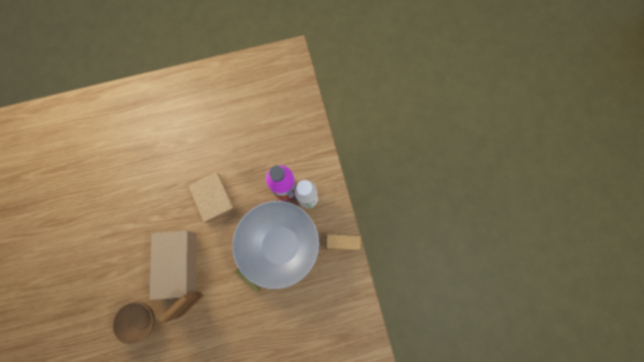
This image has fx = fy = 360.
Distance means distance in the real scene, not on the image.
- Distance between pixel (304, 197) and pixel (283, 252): 158 mm
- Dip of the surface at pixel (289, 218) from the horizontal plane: 41 degrees
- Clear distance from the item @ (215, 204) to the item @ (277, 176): 98 mm
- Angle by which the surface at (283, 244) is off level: 0 degrees
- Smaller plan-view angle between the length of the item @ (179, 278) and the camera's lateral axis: 86 degrees
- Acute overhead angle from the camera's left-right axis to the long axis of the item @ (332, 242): 3 degrees
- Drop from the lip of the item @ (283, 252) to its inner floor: 70 mm
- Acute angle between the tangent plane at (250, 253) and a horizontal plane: 44 degrees
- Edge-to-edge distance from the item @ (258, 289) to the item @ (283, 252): 19 mm
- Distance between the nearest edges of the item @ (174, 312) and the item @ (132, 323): 39 mm
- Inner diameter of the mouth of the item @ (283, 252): 177 mm
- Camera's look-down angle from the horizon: 77 degrees
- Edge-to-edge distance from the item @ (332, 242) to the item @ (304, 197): 74 mm
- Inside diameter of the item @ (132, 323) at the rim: 81 mm
